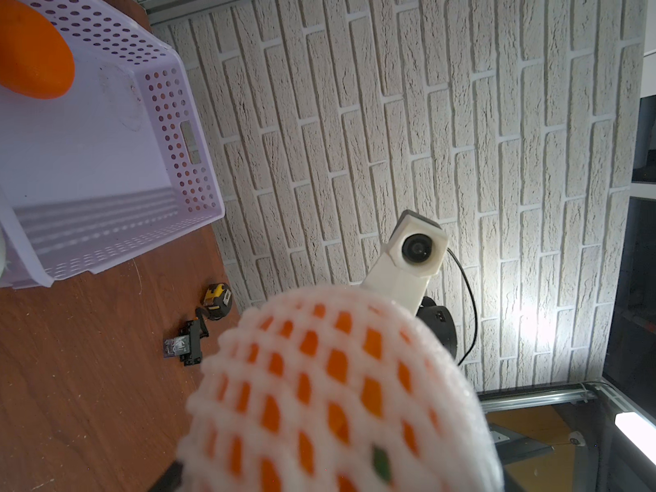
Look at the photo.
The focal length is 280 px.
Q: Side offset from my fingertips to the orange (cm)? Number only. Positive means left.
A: 27.6
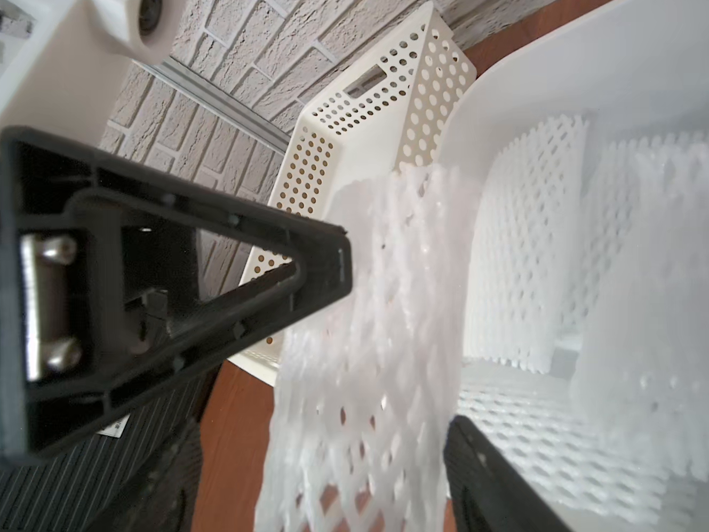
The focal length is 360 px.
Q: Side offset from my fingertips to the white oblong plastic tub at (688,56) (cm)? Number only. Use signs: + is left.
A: -18.3
